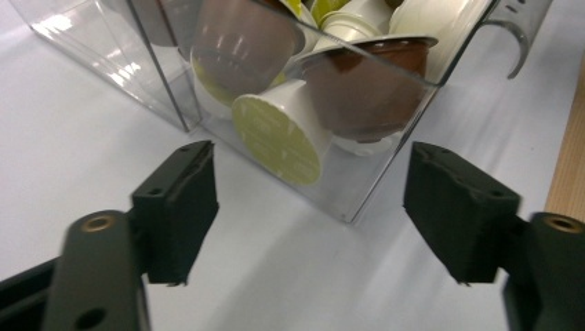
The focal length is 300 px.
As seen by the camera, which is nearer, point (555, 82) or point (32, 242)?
point (32, 242)

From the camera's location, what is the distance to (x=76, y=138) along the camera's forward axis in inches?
7.37

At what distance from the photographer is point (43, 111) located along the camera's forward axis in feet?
0.66

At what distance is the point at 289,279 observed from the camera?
14.1 cm

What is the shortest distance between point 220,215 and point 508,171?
0.17 m

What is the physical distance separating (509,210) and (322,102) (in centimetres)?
6.5

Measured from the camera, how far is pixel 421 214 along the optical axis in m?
0.10

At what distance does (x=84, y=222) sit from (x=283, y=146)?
8.4 centimetres

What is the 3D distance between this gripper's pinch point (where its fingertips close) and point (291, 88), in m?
0.03

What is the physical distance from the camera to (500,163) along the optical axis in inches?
6.99

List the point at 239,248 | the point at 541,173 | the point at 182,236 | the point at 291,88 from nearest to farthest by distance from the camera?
the point at 182,236
the point at 291,88
the point at 239,248
the point at 541,173

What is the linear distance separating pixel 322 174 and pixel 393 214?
52 millimetres

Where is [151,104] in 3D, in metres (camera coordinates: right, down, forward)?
(-0.095, -0.041, 0.200)

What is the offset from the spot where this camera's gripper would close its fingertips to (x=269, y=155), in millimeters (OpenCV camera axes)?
(-21, -7, 40)

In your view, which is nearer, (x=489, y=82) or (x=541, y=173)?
(x=541, y=173)

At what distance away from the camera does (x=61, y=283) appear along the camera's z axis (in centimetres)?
5.4

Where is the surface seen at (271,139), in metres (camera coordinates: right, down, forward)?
(-0.010, -0.012, 0.140)

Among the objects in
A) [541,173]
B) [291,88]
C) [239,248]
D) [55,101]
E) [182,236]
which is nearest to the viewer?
[182,236]

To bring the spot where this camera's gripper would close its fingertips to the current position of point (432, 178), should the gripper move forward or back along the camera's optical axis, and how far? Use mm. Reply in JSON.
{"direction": "back", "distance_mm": 23}

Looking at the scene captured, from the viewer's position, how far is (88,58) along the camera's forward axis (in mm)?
227

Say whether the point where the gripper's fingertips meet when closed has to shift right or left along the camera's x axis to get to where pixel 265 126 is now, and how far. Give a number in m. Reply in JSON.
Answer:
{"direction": "left", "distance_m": 0.022}

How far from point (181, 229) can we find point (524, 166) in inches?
7.66

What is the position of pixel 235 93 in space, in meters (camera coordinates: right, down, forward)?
(-0.026, -0.033, 0.138)

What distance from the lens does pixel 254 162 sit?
17.7 cm

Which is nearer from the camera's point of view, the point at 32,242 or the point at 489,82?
the point at 32,242

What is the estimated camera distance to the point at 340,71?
0.299ft

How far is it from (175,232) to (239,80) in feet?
0.26
